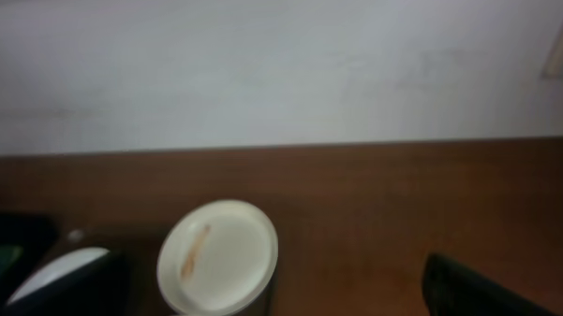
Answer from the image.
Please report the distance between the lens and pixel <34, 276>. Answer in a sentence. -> From where the picture was taken, pixel <34, 276> is about 51.1 cm away.
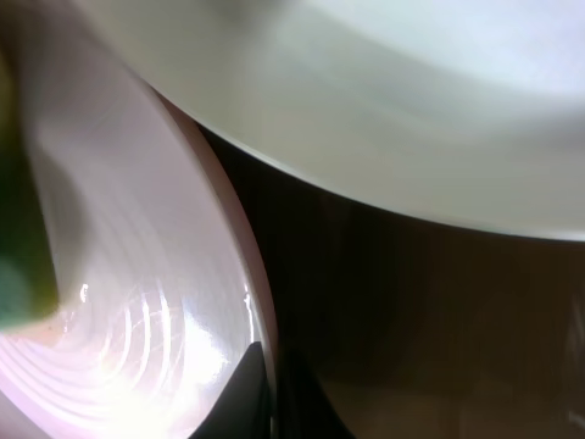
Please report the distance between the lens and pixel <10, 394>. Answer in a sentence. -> From where the picture was taken, pixel <10, 394> is about 16.4 cm away.
